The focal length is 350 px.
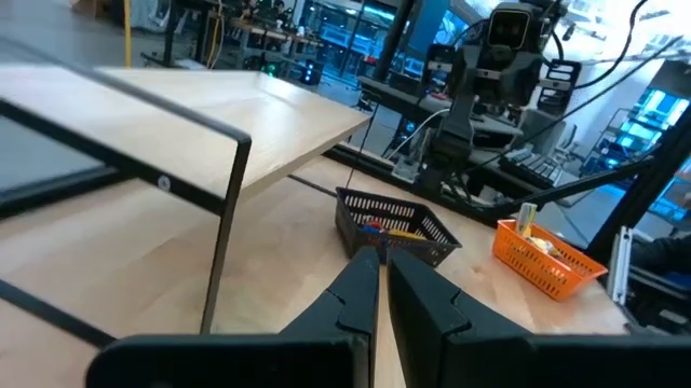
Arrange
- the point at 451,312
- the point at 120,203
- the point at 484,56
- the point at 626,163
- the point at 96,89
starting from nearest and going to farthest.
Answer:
the point at 451,312
the point at 96,89
the point at 120,203
the point at 484,56
the point at 626,163

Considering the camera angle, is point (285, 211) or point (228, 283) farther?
point (285, 211)

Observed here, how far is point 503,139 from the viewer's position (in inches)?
51.74

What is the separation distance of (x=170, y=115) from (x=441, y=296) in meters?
0.25

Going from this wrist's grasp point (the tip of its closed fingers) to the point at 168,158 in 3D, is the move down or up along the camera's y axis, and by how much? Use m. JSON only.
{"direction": "up", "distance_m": 0.041}

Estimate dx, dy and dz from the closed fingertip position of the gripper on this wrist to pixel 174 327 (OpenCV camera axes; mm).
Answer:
(-146, 82, 162)

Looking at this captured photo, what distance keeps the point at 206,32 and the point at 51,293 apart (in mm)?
4033

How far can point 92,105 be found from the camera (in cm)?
22.1

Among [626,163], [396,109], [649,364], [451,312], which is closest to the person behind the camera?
[649,364]

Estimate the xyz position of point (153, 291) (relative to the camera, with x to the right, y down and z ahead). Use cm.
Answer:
(-16.5, 7.9, 29.4)

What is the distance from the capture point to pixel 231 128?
0.17 m

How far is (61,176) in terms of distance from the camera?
361 millimetres

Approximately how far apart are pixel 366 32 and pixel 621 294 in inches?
142.46

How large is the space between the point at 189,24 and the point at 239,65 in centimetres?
60.7

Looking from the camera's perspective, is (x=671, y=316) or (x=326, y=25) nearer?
(x=671, y=316)

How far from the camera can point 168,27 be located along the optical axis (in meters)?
3.51

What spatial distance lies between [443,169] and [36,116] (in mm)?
659

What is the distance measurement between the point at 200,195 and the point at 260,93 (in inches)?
10.91

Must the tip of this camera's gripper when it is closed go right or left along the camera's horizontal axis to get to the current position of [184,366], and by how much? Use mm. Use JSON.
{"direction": "left", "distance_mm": 27}

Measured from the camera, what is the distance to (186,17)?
3.55 meters

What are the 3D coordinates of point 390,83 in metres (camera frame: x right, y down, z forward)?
(0.149, -0.406, 1.239)

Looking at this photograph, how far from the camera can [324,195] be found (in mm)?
582

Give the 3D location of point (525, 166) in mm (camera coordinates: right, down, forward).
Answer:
(482, -86, 947)

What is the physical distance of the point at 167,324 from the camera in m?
0.27

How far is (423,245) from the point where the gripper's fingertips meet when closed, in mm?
344

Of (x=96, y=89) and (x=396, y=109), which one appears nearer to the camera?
(x=96, y=89)

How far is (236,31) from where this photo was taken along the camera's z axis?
3728mm
